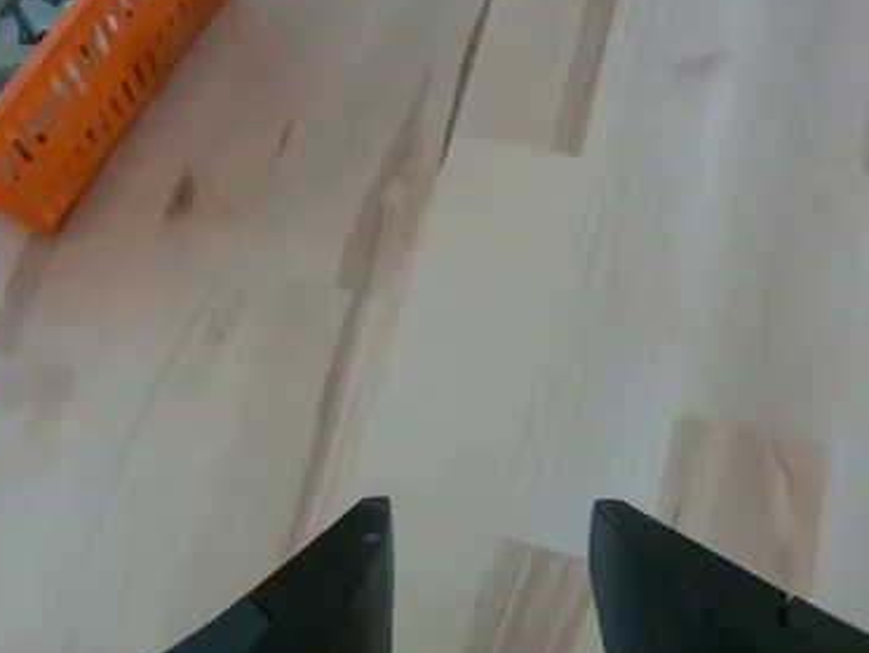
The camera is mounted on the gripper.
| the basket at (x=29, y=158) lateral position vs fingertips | Left by 12.8 centimetres |
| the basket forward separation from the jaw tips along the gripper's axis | 13.8 centimetres |
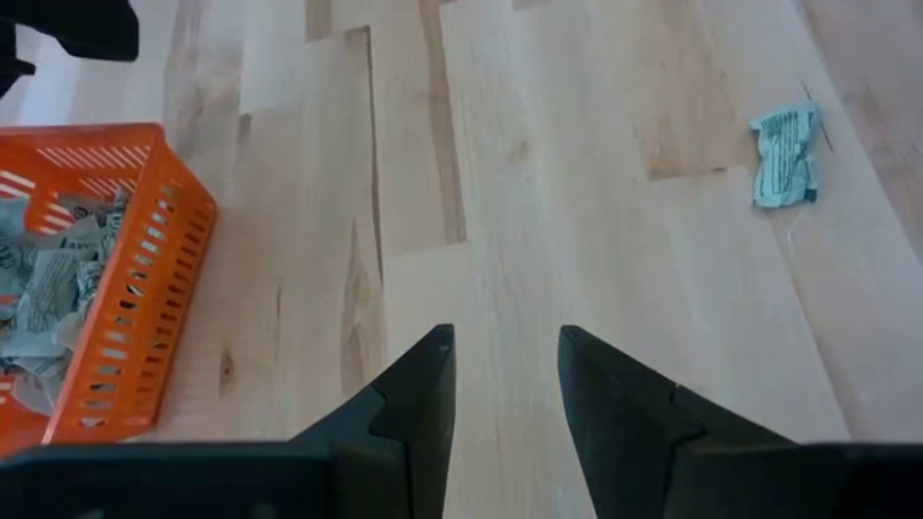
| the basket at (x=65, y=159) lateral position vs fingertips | Left by 22.2 centimetres |
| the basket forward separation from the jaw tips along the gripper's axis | 15.1 centimetres |
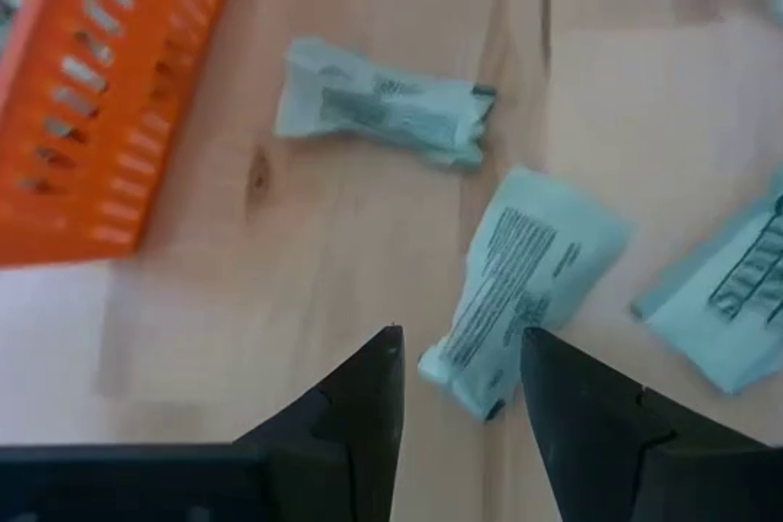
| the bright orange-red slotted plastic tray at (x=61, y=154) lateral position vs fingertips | Left by 9.3 centimetres |
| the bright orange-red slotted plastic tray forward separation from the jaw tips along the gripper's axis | 1.3 centimetres |
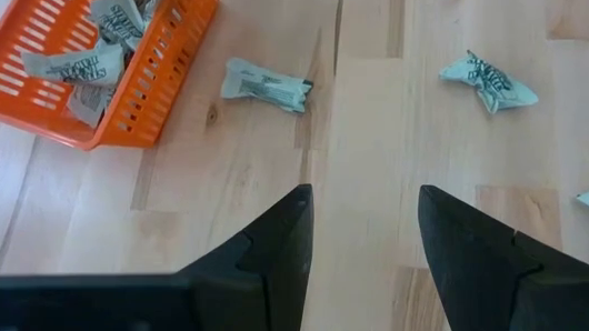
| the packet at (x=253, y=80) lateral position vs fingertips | Left by 6.4 centimetres |
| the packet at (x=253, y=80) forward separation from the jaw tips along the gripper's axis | 14.1 centimetres |
